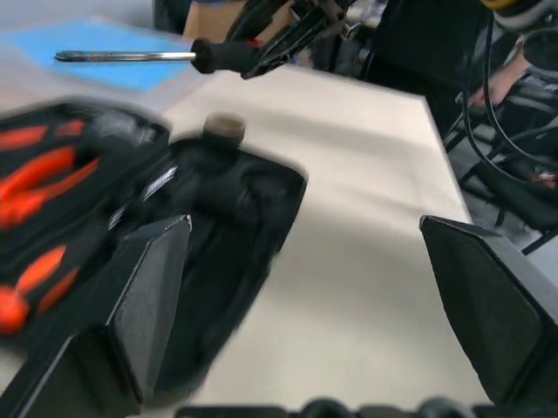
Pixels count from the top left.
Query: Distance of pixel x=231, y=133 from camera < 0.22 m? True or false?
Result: false
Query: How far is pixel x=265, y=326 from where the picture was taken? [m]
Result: around 0.209 m
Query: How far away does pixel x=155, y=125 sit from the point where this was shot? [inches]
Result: around 13.2 in
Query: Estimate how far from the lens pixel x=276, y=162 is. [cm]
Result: around 33.2 cm
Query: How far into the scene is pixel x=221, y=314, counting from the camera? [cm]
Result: around 19.4 cm
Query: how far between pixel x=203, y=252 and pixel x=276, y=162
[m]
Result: around 0.136 m
